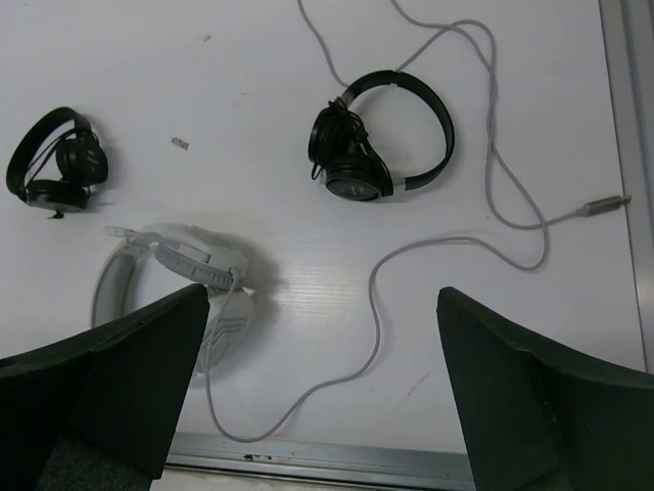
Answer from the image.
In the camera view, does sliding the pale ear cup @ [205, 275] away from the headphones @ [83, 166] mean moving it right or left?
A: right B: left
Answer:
A
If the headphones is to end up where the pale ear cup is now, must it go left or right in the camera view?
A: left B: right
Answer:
B
